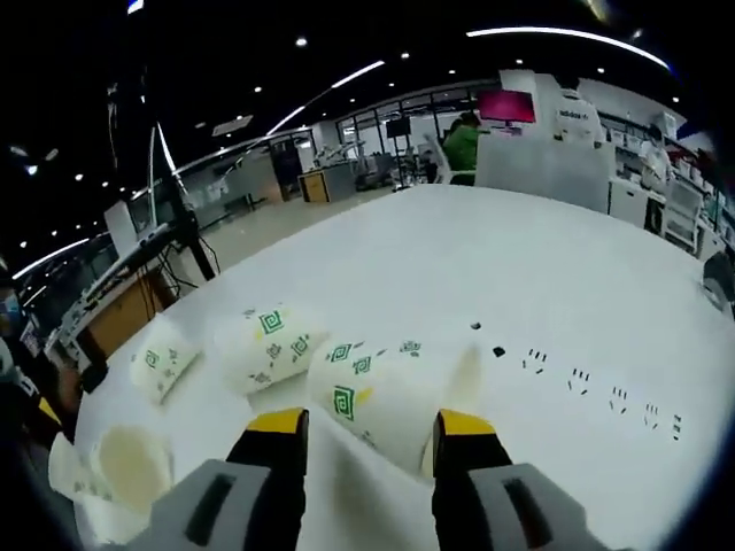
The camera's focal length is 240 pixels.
How far back from the lens is the surface at 364,114?
Options: 472 centimeters | 261 centimeters
-> 472 centimeters
the depth at the surface at 364,272?
Options: 16 centimeters | 8 centimeters | 66 centimeters | 32 centimeters
-> 32 centimeters
Which object lies further away from the lens, the surface at 365,481 or the surface at 480,245?
Options: the surface at 480,245 | the surface at 365,481
-> the surface at 480,245
Camera-wise, the surface at 332,162 or the surface at 401,131, which is closer?
Options: the surface at 401,131 | the surface at 332,162
-> the surface at 401,131
What's the depth of the surface at 338,206 in this frame?
Options: 206 centimeters | 411 centimeters
-> 411 centimeters
